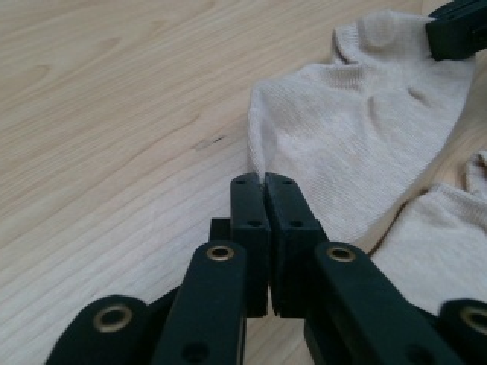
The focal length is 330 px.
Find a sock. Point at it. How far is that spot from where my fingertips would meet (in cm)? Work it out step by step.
Where the fingertips would meet: pixel (256, 204), depth: about 11.4 cm
Sock: pixel (352, 119), depth: about 16.8 cm
Forward = object depth - fingertip depth = 16.8 - 11.4 = 5.4 cm
Right of the fingertips: about 5.3 cm
Down from the fingertips: about -4.0 cm
Straight-line distance = sqrt(forward^2 + right^2 + down^2) = sqrt(5.4^2 + 5.3^2 + (-4.0)^2) = 8.6 cm
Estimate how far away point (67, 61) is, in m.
0.211
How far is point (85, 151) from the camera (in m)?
0.171
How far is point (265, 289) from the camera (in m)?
0.079
